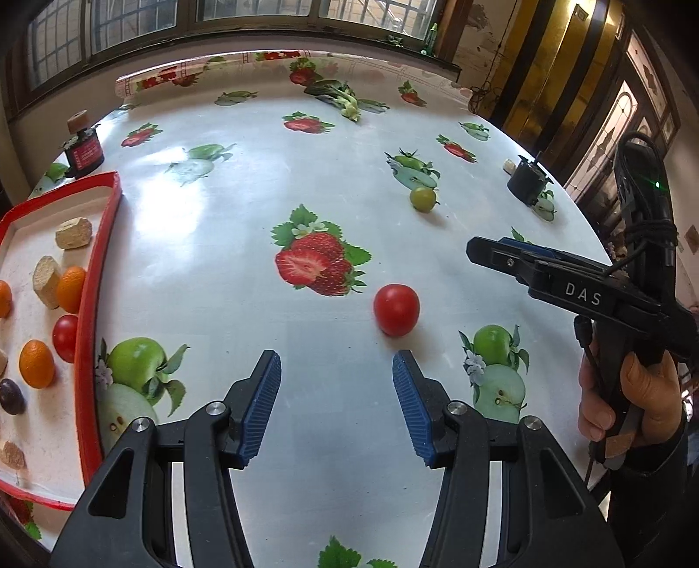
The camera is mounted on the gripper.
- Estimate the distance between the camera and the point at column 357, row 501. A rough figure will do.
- 0.12 meters or so.
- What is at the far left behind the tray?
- It is a small dark bottle with a red label and a brownish cap.
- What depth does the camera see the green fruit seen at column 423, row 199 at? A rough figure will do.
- I'd say 0.25 meters.
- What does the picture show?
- A table with a fruit-patterned cover holds a red-rimmed tray and a few loose items, with black gripper jaws in the foreground and a hand holding another gripper on the right.
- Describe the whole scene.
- A shiny white table cover printed with strawberries and green apples fills most of the view, with a round red fruit and a small green one resting on it. On the left is a red-rimmed tray holding orange, red, dark and beige items, with a small dark bottle behind it. A hand on the right holds a black gripper marked DAS, and there are barred windows at the back.
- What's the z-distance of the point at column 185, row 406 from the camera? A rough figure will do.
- The camera is 0.13 meters from the point at column 185, row 406.
